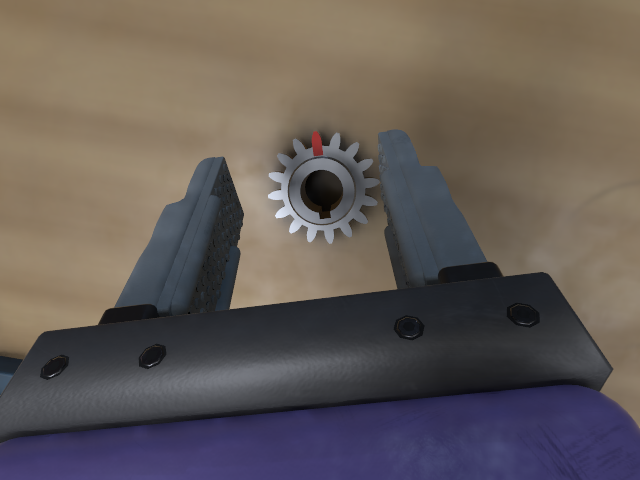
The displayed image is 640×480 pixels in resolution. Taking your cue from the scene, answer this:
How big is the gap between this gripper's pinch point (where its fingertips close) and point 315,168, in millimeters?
47

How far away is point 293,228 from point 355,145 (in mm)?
58

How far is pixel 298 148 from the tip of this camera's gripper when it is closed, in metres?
0.065

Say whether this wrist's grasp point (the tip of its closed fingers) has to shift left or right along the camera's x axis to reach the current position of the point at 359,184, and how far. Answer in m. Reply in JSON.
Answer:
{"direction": "right", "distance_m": 0.027}

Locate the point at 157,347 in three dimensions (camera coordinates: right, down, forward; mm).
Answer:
(-28, 19, 66)

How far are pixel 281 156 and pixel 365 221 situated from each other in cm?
5.9

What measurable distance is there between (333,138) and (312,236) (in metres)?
0.056

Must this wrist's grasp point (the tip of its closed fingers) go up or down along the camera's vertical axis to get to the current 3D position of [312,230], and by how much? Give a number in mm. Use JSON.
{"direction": "down", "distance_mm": 20}

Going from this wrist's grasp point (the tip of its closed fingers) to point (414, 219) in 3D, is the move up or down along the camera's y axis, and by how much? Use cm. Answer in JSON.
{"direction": "down", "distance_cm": 2.0}

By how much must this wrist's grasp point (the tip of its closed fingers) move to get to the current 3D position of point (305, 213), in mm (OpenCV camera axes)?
(-2, 11, 51)

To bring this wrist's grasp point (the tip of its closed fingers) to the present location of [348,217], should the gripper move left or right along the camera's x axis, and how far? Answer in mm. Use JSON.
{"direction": "right", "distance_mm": 22}

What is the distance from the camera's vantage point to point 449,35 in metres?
0.206

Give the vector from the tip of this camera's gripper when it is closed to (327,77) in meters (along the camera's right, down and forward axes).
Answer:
(0.010, -0.065, 0.063)

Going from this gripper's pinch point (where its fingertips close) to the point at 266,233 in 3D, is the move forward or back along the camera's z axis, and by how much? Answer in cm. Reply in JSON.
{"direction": "forward", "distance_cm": 8.3}

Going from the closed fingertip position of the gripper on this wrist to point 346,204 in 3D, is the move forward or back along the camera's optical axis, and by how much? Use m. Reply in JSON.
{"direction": "forward", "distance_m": 0.049}

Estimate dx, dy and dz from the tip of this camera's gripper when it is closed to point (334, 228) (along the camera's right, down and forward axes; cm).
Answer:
(1.4, 1.9, 6.8)

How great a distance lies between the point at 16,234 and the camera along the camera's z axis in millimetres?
244

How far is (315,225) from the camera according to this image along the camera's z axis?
22.0 centimetres

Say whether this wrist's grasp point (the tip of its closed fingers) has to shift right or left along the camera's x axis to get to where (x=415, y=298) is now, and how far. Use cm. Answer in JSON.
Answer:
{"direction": "right", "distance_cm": 2.2}

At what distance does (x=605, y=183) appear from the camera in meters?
0.218
